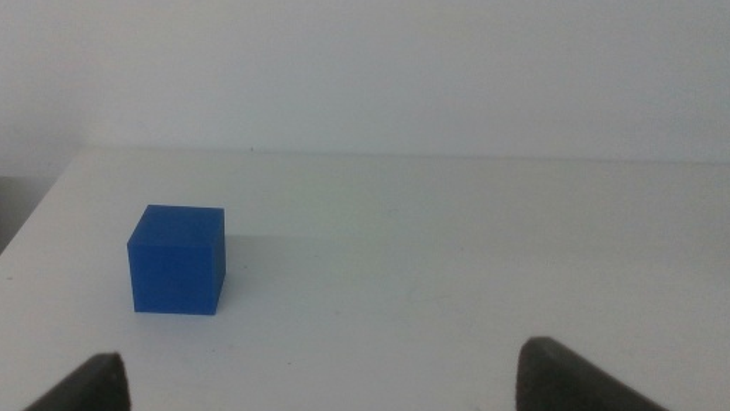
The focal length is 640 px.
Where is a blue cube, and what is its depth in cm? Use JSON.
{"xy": [177, 245], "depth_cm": 38.4}
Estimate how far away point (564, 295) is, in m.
0.442
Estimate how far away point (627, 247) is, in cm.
49.9
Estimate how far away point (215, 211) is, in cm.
42.2
